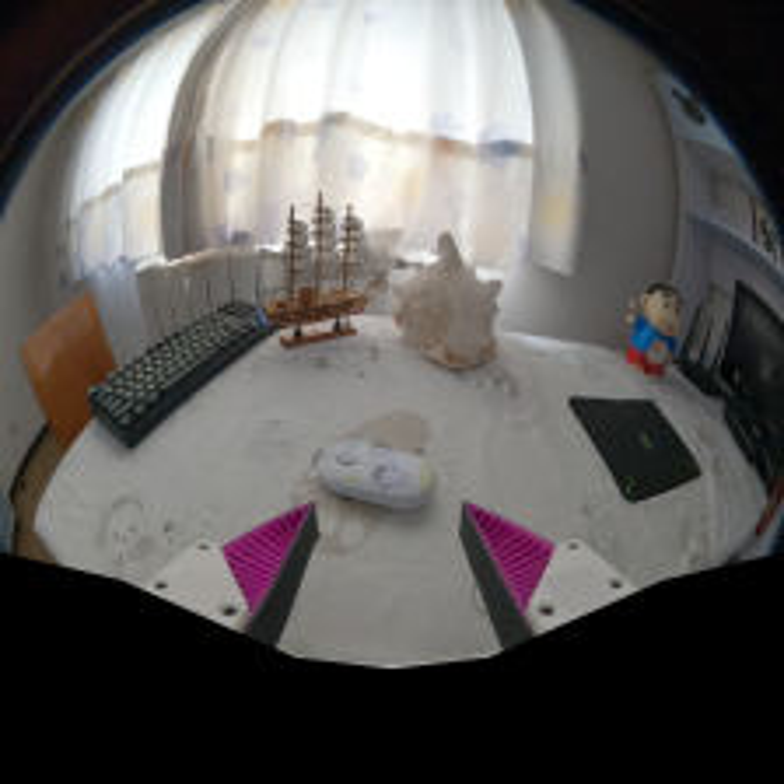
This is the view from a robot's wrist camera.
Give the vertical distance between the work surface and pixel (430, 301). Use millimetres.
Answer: 84 mm.
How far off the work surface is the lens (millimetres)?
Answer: 229 mm.
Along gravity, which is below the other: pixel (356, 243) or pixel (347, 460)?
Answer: Pixel (347, 460).
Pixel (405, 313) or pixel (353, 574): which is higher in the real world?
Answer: Pixel (405, 313).
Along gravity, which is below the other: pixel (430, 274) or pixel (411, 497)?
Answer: Pixel (411, 497).
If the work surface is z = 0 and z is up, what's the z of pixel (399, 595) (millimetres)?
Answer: 0 mm.
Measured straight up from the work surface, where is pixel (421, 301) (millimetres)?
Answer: 79 mm.
